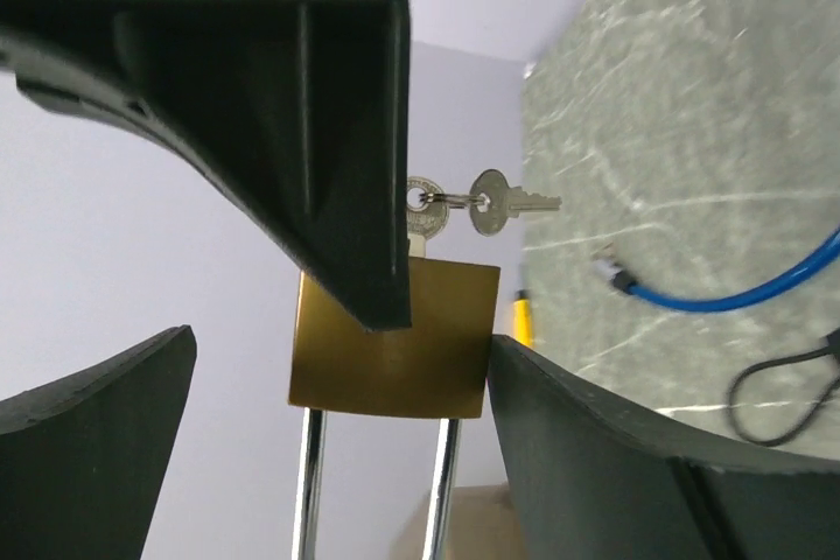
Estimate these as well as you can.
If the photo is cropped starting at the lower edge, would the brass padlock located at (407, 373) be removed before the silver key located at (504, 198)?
yes
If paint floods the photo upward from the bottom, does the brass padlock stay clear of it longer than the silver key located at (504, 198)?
no
